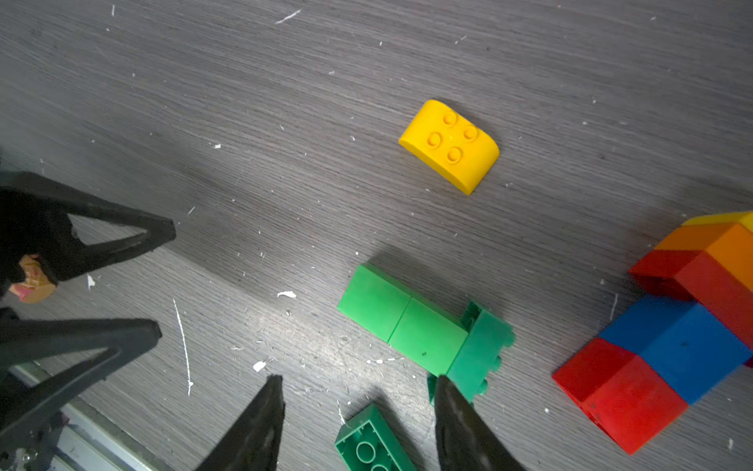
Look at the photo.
Operator: Am I right that the long green lego brick at 375,300 is wider than 5 cm? (yes/no)
Robot: No
Operator: Tell me the distance between the camera and the long green lego brick at 375,300. In cm, please. Digits only.
Robot: 16.4
